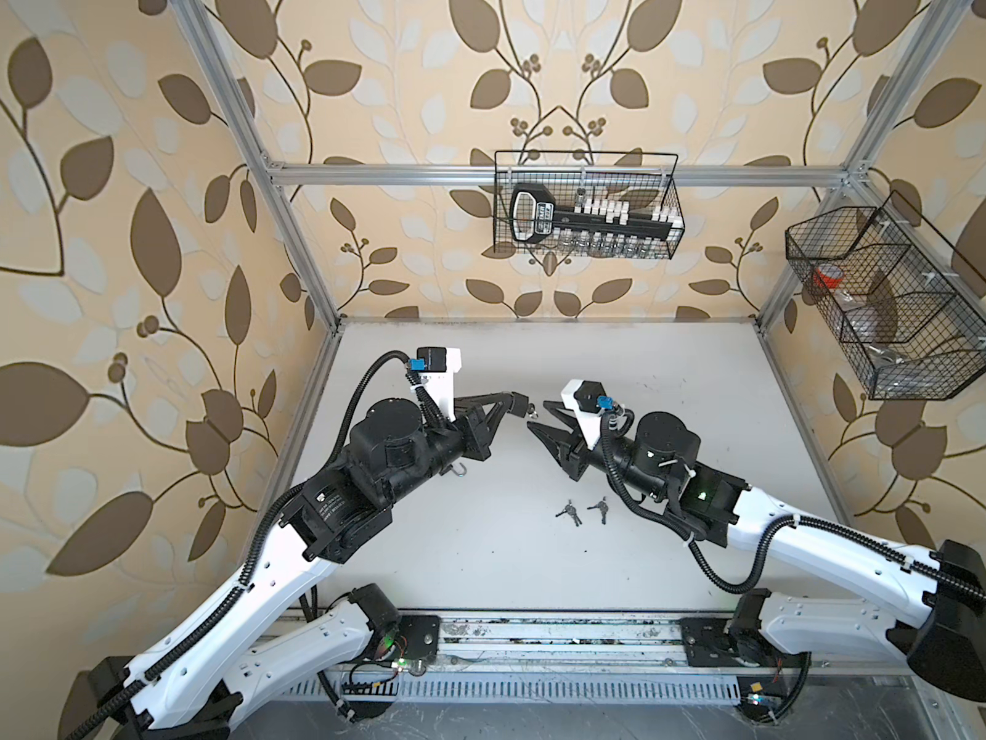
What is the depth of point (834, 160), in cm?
92.2
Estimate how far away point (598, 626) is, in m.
0.775
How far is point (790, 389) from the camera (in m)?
1.148
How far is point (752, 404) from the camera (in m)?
1.064
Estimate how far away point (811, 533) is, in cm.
47.7
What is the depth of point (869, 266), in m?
0.857
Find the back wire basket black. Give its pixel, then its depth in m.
(548, 205), 0.840 m
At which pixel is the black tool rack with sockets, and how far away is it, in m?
(592, 226), 0.866 m
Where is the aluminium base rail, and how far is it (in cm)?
(522, 642), 76.1 cm
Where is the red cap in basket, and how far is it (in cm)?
(831, 274), 89.3 cm
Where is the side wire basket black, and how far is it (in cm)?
(914, 321), 74.3 cm
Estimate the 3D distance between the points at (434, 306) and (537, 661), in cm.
85.5
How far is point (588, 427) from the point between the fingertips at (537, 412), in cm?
9.2
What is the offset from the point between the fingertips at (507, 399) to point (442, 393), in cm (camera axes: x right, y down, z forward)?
-7.7, -1.3, -8.0
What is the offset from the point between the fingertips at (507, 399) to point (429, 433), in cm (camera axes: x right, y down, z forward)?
-8.6, 3.1, -11.3
